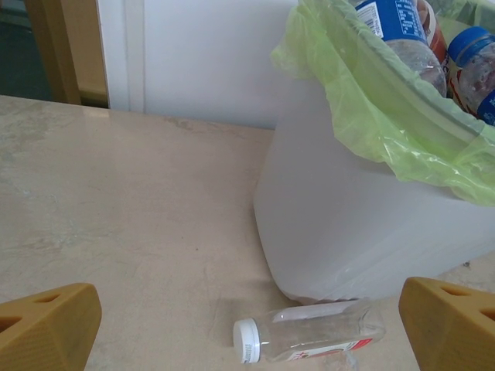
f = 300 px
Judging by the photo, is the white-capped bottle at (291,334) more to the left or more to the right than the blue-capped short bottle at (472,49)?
left

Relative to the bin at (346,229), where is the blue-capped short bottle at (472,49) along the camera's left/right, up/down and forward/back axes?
10.2 centimeters to the right, 14.3 centimeters up, 0.2 centimeters forward

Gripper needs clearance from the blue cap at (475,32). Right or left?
left

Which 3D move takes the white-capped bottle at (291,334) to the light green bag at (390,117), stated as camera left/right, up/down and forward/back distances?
3.2 centimeters to the right, 18.6 centimeters up, 13.9 centimeters back

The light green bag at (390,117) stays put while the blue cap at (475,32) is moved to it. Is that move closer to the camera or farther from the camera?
closer

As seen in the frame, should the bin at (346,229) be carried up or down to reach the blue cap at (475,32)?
up

